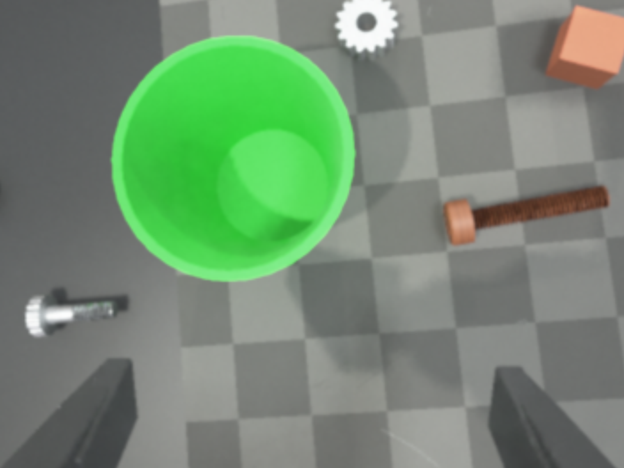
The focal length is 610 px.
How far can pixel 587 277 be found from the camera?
263 mm

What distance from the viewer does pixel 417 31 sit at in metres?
0.276

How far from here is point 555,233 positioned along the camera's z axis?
26.5 centimetres

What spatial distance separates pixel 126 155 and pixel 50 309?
0.109 meters

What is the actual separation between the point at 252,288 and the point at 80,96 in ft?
0.422

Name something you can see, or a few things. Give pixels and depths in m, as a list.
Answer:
- block (589, 48): 0.245 m
- cup (233, 158): 0.279 m
- gear (364, 16): 0.270 m
- bolt (518, 211): 0.254 m

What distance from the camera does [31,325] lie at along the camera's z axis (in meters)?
0.272

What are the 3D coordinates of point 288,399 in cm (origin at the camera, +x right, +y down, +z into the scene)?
(-1.1, 7.3, 27.5)

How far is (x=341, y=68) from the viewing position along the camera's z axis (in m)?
0.279

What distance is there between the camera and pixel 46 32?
0.298 metres

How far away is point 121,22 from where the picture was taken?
29.4 cm

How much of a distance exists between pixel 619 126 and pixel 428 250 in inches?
3.87

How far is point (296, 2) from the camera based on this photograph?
11.15 inches

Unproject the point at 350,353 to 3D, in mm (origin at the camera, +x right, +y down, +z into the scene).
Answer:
(17, 53, 273)
